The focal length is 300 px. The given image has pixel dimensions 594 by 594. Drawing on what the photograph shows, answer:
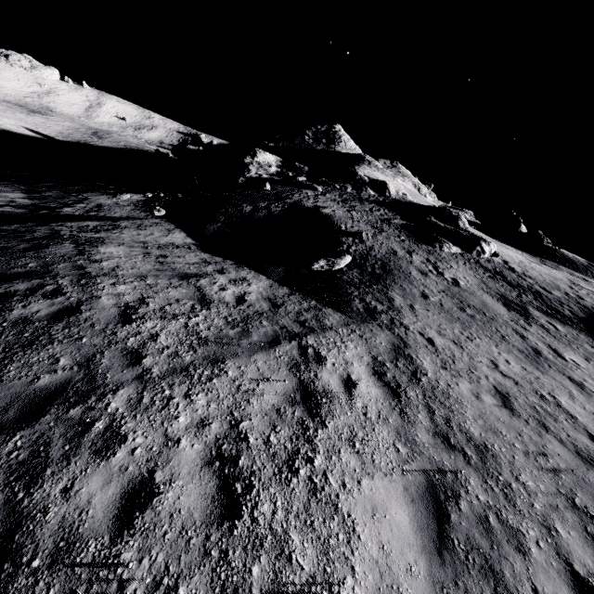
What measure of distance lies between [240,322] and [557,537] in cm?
676

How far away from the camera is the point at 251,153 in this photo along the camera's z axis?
3108cm

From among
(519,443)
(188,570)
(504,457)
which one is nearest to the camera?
(188,570)

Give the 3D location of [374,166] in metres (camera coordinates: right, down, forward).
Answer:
(10.19, -17.15, 39.06)

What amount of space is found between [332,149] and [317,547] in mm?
49181

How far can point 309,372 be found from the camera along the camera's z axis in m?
6.17

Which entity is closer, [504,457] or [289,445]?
[289,445]

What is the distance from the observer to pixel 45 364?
182 inches

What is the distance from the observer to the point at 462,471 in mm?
4824

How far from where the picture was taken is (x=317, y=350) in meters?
6.95

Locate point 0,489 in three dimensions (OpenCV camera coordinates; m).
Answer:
(-3.14, 2.04, 3.14)

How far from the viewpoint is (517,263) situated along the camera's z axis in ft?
78.4

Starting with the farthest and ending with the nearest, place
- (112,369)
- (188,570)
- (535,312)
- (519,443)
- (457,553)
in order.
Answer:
(535,312)
(519,443)
(112,369)
(457,553)
(188,570)

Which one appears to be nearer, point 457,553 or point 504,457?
point 457,553

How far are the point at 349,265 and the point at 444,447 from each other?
9818 mm

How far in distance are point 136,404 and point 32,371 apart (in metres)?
1.68

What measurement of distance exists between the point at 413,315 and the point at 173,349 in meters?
8.22

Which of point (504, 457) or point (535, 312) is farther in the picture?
point (535, 312)

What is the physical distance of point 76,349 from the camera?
198 inches

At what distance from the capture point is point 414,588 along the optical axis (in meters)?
3.50

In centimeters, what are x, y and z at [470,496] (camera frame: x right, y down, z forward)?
(275, 317, 473)

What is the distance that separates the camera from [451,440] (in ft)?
18.5

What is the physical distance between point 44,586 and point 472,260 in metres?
23.7
